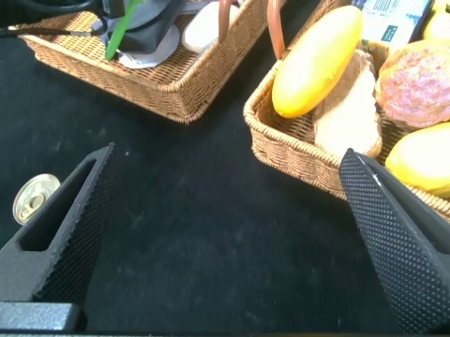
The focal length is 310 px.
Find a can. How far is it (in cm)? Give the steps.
Location: (35, 197)
Endpoints: (13, 214), (52, 175)
Apparent size = sqrt((52 - 13)^2 + (214 - 175)^2) = 55 px
Physical size: about 6.4 cm
Distance = focal length * physical size / apparent size = 310 * 6.4 / 55 = 36.1 cm
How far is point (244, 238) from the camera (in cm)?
31.1
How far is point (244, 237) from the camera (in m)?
0.31
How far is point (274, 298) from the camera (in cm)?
27.8
